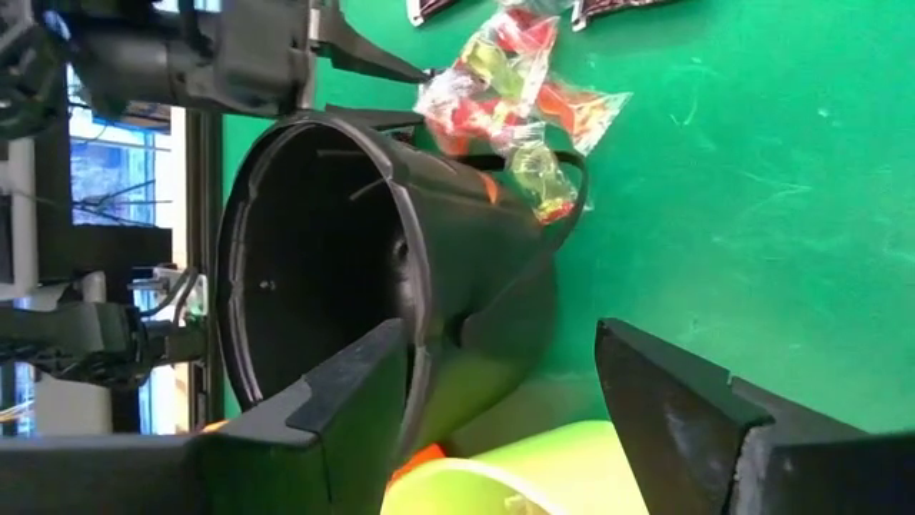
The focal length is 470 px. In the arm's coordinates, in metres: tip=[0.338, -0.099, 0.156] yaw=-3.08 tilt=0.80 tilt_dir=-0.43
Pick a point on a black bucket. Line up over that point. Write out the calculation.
Black bucket: at (330, 272)
Where the gripper would land: (707, 292)
Error right in the image ≈ -0.213 m
Error up in the image ≈ 0.006 m
Image right, in the arm's axes = (cos(yaw), sin(yaw)) = (cos(-3.08), sin(-3.08)) = (-0.998, -0.062)
Image up, in the arm's axes = (-sin(yaw), cos(yaw)) = (0.062, -0.998)
Move = error right × image right + error up × image up = -0.213 × (-0.998, -0.062) + 0.006 × (0.062, -0.998) = (0.213, 0.007) m
Target = tip + move = (0.338, -0.099) + (0.213, 0.007) = (0.551, -0.092) m
Distance to move = √(0.213² + 0.007²) = 0.213 m
Lined up to begin with (within 0.02 m)? 0.213 ≥ 0.02, so no
